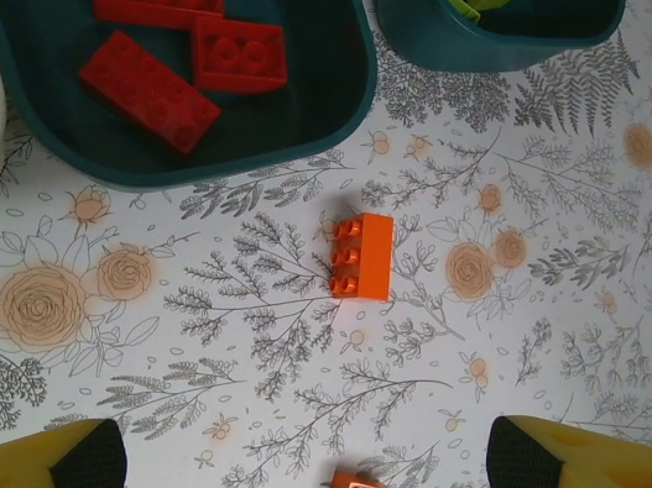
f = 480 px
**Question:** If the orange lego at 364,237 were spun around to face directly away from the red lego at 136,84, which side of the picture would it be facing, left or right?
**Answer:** right

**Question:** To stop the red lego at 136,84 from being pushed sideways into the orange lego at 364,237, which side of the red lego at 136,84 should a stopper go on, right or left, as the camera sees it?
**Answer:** right

